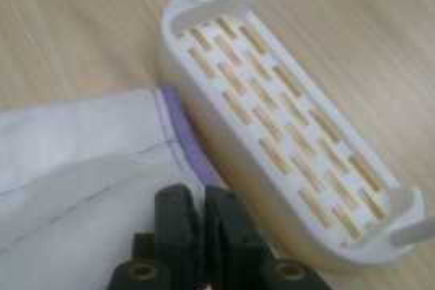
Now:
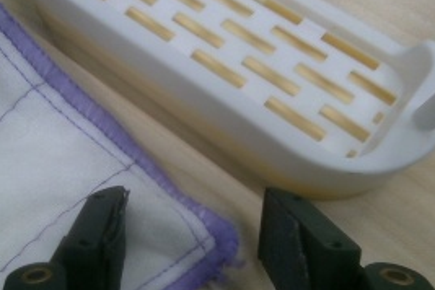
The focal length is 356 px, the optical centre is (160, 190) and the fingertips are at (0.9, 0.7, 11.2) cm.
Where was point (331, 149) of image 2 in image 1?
[333, 237]
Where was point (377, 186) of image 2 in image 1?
[354, 271]
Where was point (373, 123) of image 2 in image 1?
[365, 228]
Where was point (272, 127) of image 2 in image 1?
[300, 210]
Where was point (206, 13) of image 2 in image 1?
[276, 113]
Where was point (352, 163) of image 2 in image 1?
[343, 251]
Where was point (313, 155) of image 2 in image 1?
[320, 237]
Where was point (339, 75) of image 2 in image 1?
[352, 188]
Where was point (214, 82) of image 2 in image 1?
[270, 165]
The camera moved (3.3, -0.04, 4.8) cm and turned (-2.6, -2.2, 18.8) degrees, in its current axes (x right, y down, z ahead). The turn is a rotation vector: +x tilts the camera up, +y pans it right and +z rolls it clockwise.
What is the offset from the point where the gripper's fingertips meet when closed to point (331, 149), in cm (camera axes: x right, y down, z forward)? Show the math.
In image 1: (333, 237)
Lens distortion: small
Without the rotation = (333, 237) rotated by (2.6, 2.2, -18.8) degrees = (353, 160)
Shift in x = 353 - 331 = 22 px
Pixels from centre = 353 - 160 = 193 px
Depth = (focal length * move right - pixels from centre * move ahead) / shift = (356 * 3.3 - 193 * 4.8) / 22 = (1174.8 - 926.4) / 22 = 248.4 / 22 = 11.3 cm
Right of the camera = (x - centre x) * depth / focal length = (331 - 160) * 11.3 / 356 = 5.4 cm
Down from the camera = (y - centre y) * depth / focal length = (149 - 190) * 11.3 / 356 = -1.3 cm
From the fingertips = (right, down, depth) - fingertips = (5.4, -1.3, 11.3) - (0.9, 0.7, 11.2) = (4.5, -2.0, 0.1) cm
Between the fingers? no
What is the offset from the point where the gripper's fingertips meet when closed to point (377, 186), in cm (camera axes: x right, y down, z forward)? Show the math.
In image 1: (354, 271)
Lens distortion: small
Without the rotation = (354, 271) rotated by (2.6, 2.2, -18.8) degrees = (384, 186)
Shift in x = 384 - 377 = 7 px, too small to triangulate
Estimated depth: about 11.2 cm
Right of the camera = (x - centre x) * depth / focal length = (377 - 160) * 11.2 / 356 = 6.8 cm
Down from the camera = (y - centre y) * depth / focal length = (186 - 190) * 11.2 / 356 = -0.1 cm
From the fingertips = (right, down, depth) - fingertips = (6.8, -0.1, 11.2) - (0.9, 0.7, 11.2) = (5.9, -0.8, 0.0) cm
Between the fingers? no
